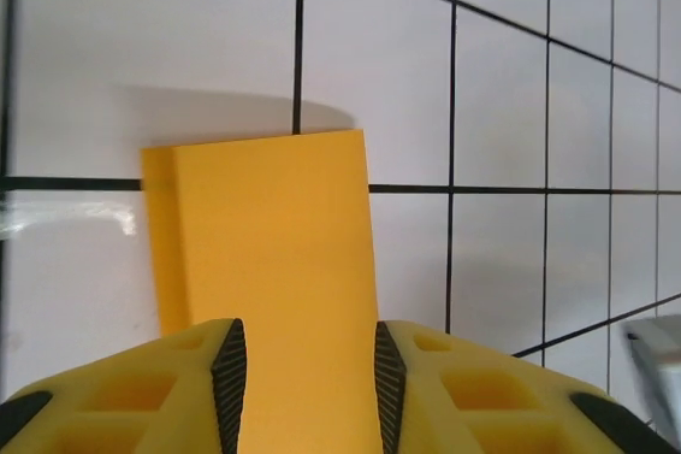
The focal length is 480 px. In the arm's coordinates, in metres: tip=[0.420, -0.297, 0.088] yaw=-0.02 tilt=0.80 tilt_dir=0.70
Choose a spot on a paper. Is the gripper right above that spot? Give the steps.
Paper: pixel (268, 239)
Where the gripper would land: (159, 276)
Gap right in the picture ~ 0.043 m
Gap up in the picture ~ 0.009 m
Picture right, in the arm's axes = (cos(yaw), sin(yaw)) = (cos(-0.02), sin(-0.02)) = (1.000, -0.020)
Picture up, in the arm's axes = (-sin(yaw), cos(yaw)) = (0.020, 1.000)
Move = gap right * picture right + gap up * picture up = 0.043 * (1.000, -0.020) + 0.009 * (0.020, 1.000) = (0.043, 0.008) m
Target = tip + move = (0.420, -0.297) + (0.043, 0.008) = (0.463, -0.289) m
Length of the move = sqrt(0.043**2 + 0.008**2) = 0.044 m
Lined up (within 0.02 m)? 0.044 >= 0.02, so no
